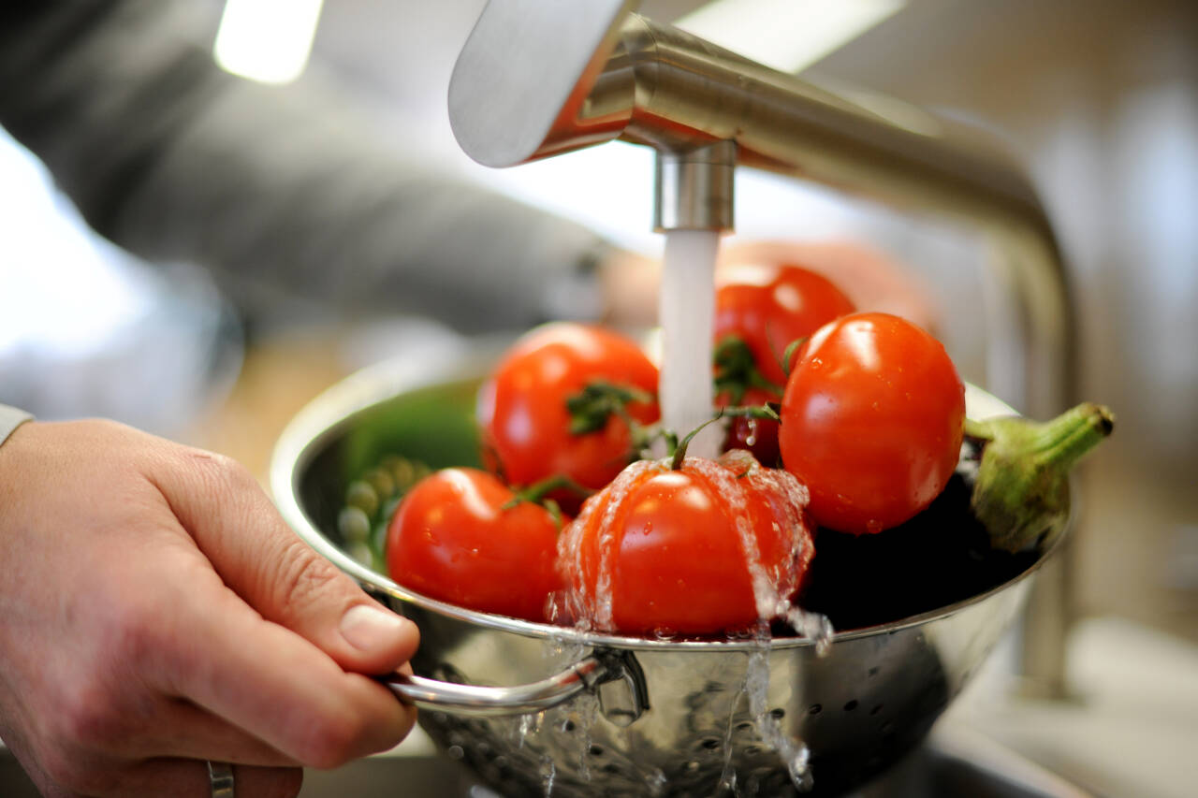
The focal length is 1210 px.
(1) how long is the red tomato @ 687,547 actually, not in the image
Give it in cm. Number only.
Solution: 6.8
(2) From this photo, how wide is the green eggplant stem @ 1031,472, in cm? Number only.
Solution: 3.8
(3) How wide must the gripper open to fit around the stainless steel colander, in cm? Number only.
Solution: 19.3
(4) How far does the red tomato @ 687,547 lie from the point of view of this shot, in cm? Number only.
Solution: 32.7
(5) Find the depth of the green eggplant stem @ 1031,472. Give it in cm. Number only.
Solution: 37.4
